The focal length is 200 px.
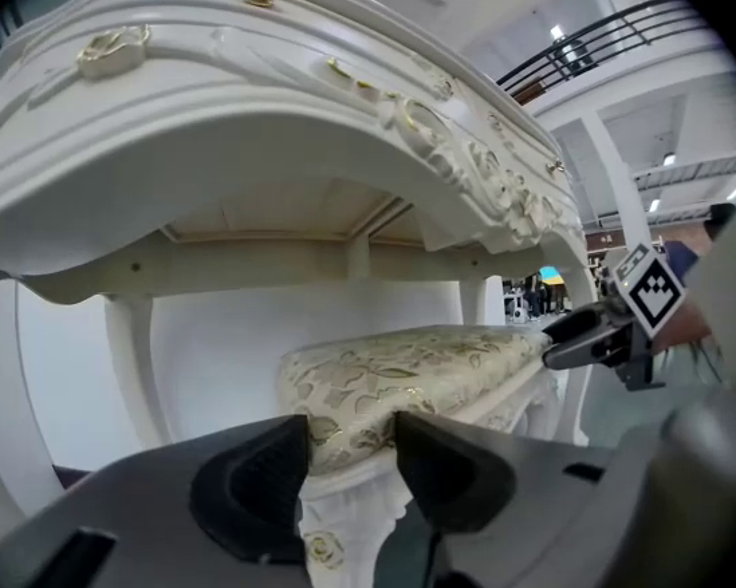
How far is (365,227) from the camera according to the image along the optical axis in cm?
35.6

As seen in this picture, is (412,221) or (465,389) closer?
(465,389)

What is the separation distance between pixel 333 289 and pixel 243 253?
230 millimetres

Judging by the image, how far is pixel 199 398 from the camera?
1.075 feet

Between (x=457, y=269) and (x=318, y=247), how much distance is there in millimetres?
454

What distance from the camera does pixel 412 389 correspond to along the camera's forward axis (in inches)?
4.11

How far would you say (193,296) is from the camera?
34.9 centimetres

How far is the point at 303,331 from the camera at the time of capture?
1.523ft

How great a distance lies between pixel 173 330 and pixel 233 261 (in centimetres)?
21.1

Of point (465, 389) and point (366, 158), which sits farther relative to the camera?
point (465, 389)

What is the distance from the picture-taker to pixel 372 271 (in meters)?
0.512

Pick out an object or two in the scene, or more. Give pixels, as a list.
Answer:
- carved white stool leg [342, 573]

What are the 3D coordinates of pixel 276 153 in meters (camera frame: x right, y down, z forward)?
(-0.036, -0.059, 0.070)

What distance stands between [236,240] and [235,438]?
0.406 meters

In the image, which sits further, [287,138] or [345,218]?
[345,218]

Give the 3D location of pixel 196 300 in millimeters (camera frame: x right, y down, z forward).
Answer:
(-373, 7, 352)

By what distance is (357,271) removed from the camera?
41.8 cm

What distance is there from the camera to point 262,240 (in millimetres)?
375
